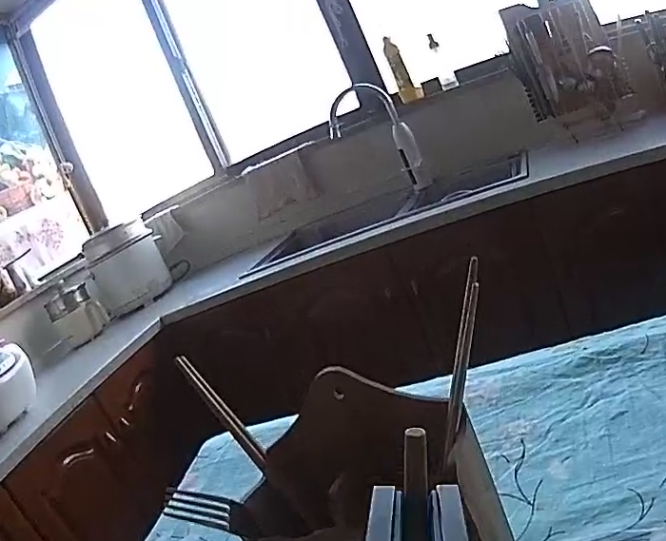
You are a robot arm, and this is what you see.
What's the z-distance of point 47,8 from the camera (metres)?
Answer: About 2.19 m.
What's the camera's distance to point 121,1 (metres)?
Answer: About 2.13 m.
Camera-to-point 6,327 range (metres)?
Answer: About 1.72 m.
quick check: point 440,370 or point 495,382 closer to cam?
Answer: Point 495,382.
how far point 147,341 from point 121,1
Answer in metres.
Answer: About 1.47 m.
